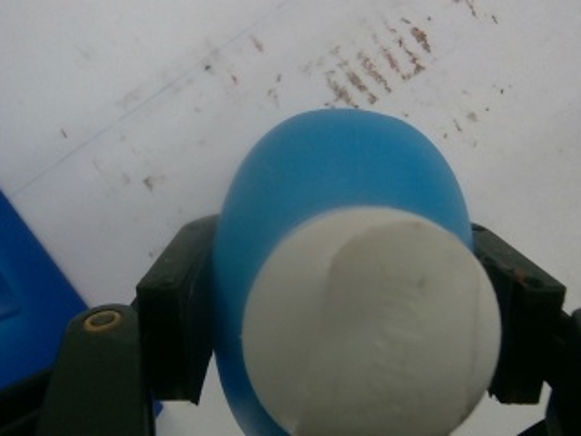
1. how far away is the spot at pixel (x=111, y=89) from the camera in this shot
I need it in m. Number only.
0.232
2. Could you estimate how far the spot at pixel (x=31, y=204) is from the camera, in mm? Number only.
237
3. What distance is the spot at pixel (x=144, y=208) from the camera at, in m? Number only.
0.237
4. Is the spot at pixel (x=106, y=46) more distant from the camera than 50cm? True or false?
False
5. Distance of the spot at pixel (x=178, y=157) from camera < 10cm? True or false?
False
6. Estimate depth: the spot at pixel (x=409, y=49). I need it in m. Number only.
0.229
